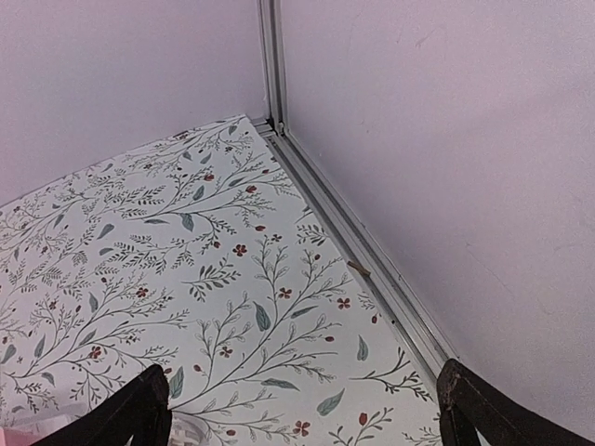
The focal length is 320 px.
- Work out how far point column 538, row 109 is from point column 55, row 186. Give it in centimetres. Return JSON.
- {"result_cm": 69.2}
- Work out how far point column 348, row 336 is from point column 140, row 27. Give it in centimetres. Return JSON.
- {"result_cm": 52.1}
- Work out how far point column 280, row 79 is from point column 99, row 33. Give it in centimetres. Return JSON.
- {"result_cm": 32.9}
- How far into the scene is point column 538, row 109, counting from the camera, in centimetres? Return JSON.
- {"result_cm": 14.9}
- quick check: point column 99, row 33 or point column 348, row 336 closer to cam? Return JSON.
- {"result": "point column 348, row 336"}
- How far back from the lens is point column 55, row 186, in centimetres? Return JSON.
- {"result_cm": 47.5}
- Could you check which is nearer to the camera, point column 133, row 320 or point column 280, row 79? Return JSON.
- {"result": "point column 133, row 320"}
